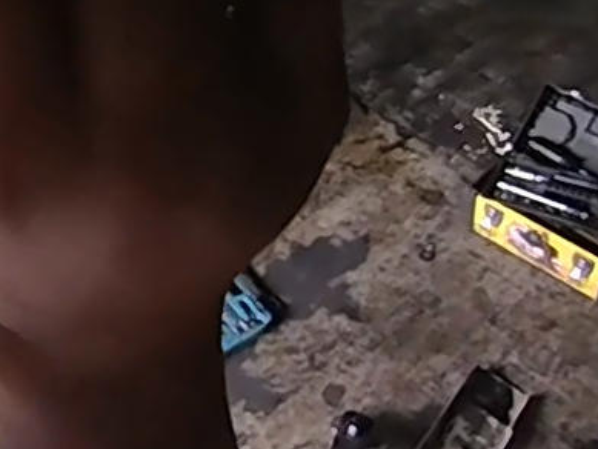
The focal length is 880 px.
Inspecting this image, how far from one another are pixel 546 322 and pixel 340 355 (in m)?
0.41

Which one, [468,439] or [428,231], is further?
[428,231]

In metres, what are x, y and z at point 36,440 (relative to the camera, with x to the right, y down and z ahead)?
(-0.064, 0.053, 0.221)

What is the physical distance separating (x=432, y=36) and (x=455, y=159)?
17.10 inches

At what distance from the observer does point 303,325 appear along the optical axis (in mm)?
1773

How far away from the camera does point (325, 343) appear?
1743 millimetres

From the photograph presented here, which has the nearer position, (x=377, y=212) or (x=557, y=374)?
(x=557, y=374)

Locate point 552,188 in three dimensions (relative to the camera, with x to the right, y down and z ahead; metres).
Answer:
(0.519, -0.074, 1.785)

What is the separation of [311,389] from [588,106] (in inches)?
32.84

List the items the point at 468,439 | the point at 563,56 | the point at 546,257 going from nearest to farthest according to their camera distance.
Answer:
the point at 468,439 < the point at 546,257 < the point at 563,56

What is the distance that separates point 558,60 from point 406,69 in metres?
0.39

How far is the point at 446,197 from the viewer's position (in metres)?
1.99

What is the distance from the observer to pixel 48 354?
207mm

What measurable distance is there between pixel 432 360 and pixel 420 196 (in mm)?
434

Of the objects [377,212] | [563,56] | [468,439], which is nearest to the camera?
[468,439]

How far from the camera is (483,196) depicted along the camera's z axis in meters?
1.81

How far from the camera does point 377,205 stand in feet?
6.50

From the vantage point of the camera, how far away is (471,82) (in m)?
2.24

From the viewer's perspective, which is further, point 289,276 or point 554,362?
point 289,276

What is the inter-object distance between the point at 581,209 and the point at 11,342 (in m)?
1.65

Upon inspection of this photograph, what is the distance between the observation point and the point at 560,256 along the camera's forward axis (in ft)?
5.70

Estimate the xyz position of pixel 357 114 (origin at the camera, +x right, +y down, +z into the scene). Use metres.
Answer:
(0.146, -0.275, 2.174)

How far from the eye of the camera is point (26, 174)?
0.15m
